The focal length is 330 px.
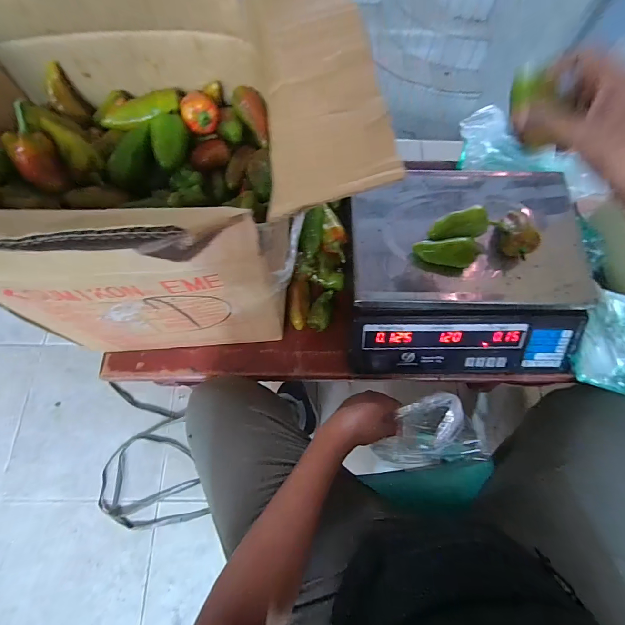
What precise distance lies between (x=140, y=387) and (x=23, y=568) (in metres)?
0.472

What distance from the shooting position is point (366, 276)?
0.472 m

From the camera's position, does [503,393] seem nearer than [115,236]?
No

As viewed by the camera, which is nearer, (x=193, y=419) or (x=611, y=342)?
(x=193, y=419)

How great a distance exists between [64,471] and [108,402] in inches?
7.54

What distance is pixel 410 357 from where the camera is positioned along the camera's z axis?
50.3 centimetres

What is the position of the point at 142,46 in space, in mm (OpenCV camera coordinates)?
(-212, -333, 417)

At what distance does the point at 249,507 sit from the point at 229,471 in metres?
0.048

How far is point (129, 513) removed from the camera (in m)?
0.815

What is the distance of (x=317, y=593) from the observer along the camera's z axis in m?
0.355

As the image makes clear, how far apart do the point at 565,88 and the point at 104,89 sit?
0.550 metres

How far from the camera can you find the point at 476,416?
913 millimetres

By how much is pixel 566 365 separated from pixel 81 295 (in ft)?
2.118

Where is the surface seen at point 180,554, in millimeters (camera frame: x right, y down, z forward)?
(-312, 570, 786)

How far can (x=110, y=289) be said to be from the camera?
0.314m

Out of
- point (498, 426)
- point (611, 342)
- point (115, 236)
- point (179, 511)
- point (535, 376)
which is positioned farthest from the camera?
point (498, 426)

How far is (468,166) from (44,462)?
1185mm

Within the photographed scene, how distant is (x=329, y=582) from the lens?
36.4 centimetres

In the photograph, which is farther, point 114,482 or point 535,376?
point 114,482

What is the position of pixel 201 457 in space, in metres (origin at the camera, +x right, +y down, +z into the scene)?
(-0.140, 0.184, 0.423)

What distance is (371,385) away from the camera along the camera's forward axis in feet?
2.967

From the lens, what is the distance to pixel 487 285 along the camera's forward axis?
46.9 centimetres

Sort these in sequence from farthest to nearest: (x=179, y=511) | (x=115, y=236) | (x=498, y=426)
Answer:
1. (x=498, y=426)
2. (x=179, y=511)
3. (x=115, y=236)
